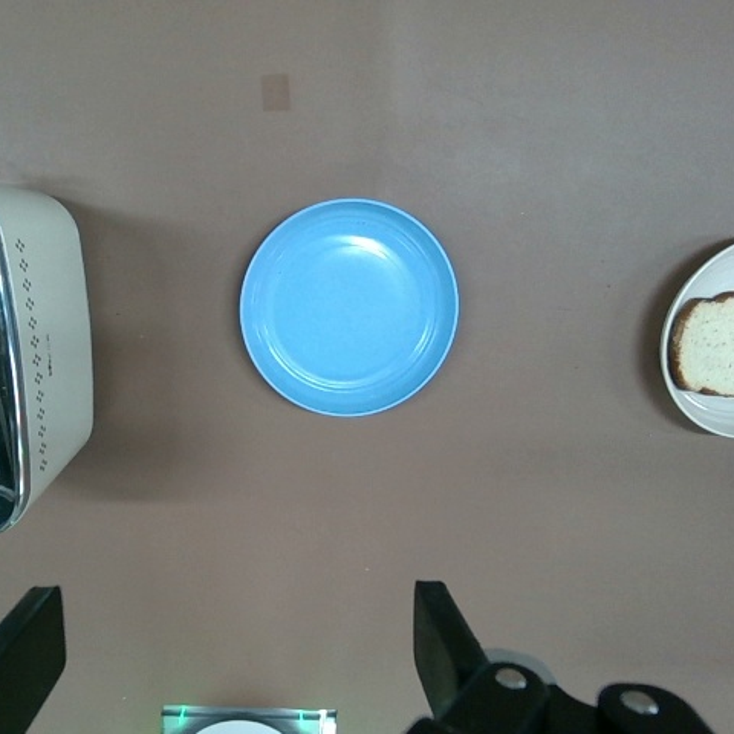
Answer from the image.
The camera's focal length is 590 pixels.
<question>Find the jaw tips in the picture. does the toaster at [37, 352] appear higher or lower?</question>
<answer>Higher</answer>
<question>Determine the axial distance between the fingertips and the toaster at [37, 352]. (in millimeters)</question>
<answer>Approximately 259 millimeters</answer>
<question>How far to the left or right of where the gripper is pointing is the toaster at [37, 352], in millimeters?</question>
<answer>162 millimeters to the left</answer>
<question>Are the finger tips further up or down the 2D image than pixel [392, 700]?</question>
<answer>Up</answer>
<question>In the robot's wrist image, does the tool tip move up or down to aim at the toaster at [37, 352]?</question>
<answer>Up</answer>
